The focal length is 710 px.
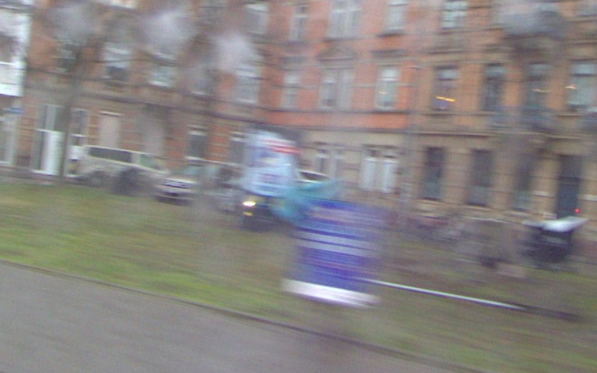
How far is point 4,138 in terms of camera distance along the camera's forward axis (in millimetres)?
42321

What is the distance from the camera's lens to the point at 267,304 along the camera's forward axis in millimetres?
7602

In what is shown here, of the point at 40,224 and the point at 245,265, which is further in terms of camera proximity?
the point at 40,224

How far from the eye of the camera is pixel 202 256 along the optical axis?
37.5 ft

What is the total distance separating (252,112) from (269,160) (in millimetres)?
24418

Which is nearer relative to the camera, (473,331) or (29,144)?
(473,331)

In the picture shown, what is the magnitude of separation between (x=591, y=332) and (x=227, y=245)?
22.4ft

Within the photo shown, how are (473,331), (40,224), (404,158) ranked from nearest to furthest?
1. (473,331)
2. (40,224)
3. (404,158)

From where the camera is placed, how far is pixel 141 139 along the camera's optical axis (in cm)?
3874

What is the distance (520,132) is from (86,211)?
56.7 feet

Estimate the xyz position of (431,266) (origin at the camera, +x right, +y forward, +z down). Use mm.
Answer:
(2425, 12778, 1415)

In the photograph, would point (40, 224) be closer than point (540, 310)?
No

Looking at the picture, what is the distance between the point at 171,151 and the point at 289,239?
25296 mm

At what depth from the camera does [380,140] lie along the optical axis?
34188mm

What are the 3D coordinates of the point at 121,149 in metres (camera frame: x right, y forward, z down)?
(-8.69, 34.82, -1.71)

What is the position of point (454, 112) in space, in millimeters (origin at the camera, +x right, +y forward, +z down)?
(6863, 30952, -3124)

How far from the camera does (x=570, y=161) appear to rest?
27309 millimetres

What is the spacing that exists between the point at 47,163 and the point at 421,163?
19.7 metres

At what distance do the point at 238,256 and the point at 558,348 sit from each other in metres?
5.81

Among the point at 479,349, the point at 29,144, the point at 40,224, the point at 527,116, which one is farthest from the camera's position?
the point at 29,144

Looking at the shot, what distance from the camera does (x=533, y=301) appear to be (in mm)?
10135

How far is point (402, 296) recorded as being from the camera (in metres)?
9.41

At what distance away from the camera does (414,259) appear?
13.5m
